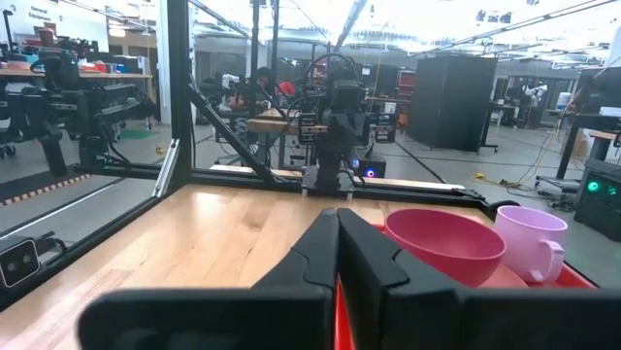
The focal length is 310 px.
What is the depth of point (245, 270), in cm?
43.9
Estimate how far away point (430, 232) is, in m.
0.47
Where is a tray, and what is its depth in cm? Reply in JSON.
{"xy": [503, 280], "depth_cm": 43.1}
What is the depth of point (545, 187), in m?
3.92
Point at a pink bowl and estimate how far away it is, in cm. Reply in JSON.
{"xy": [447, 239], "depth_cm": 46.6}
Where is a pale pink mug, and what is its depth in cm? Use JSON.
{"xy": [531, 229], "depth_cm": 42.8}
